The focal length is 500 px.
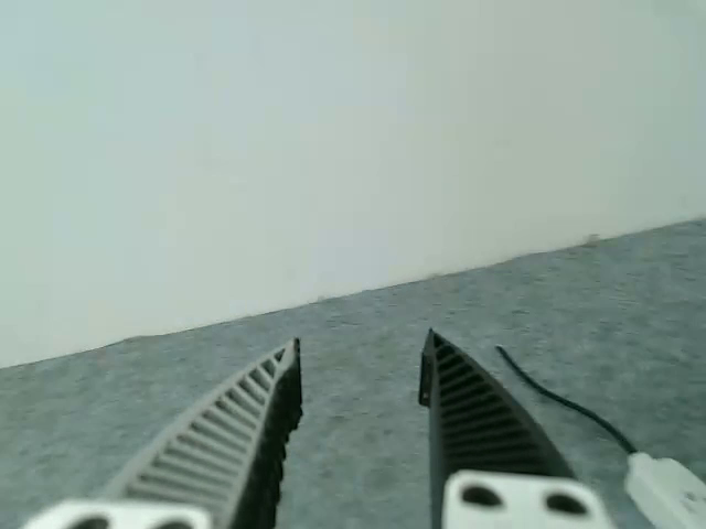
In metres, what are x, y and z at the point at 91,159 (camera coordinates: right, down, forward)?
(-0.210, -0.086, 0.404)

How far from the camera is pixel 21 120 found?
38.0cm

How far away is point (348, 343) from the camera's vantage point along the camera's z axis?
1.428ft

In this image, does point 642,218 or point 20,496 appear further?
point 642,218

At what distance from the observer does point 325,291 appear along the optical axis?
509 mm

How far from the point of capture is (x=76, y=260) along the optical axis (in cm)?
43.0

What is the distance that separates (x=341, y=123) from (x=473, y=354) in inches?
9.16

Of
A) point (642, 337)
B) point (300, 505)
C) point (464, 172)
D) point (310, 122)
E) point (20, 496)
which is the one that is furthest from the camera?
point (464, 172)

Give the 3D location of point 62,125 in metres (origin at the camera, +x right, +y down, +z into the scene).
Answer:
(-0.225, -0.109, 0.389)

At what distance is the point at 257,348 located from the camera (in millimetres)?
446

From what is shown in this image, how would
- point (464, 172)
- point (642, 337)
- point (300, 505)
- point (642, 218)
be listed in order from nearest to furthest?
1. point (300, 505)
2. point (642, 337)
3. point (464, 172)
4. point (642, 218)

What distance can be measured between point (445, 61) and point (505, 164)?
12.5cm

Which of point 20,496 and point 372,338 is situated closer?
point 20,496

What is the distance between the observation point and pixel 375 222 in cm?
49.7

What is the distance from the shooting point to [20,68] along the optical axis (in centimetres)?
36.7

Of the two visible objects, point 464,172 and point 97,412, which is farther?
point 464,172

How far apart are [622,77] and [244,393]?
558mm

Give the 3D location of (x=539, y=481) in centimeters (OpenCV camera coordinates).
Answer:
(2.8, 3.2, 7.5)

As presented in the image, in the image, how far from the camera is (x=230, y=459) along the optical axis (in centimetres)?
8.4

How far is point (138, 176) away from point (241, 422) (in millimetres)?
377

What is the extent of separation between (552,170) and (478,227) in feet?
0.327

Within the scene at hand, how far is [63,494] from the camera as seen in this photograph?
318 millimetres

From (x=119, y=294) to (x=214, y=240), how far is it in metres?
0.097
